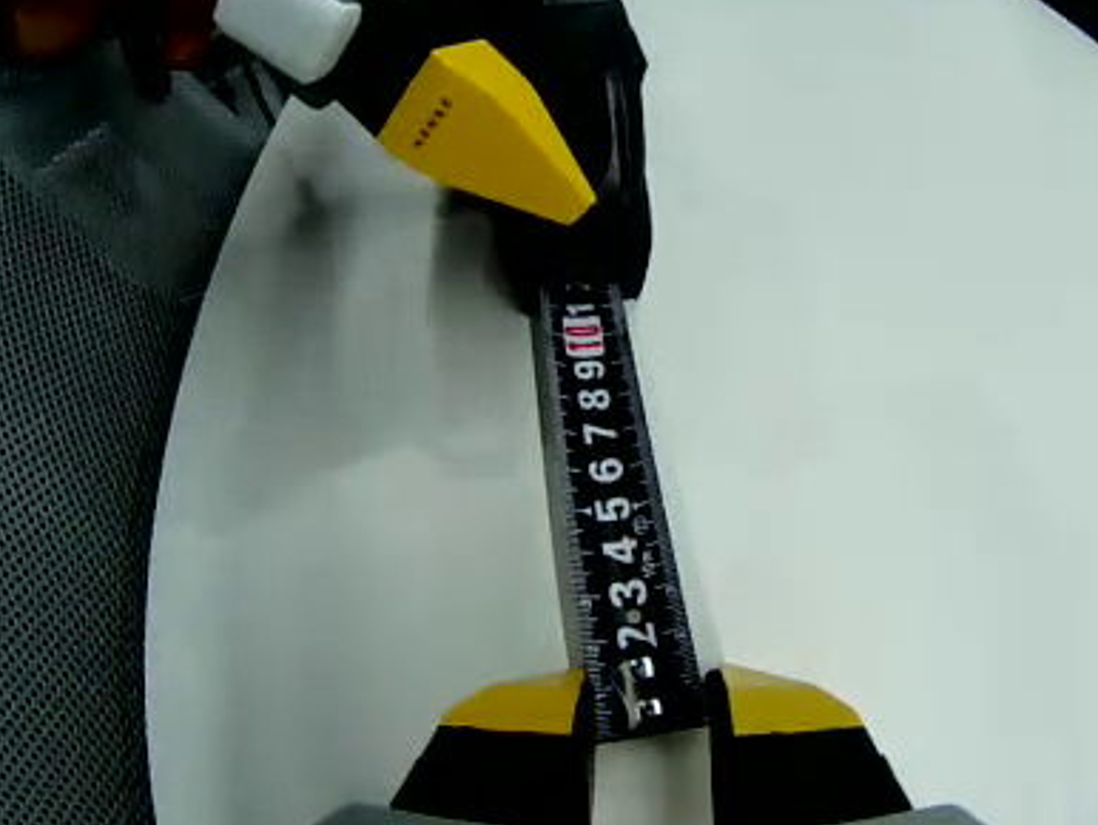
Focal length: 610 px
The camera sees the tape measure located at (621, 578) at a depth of 12 cm.
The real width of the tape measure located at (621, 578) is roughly 2 cm.
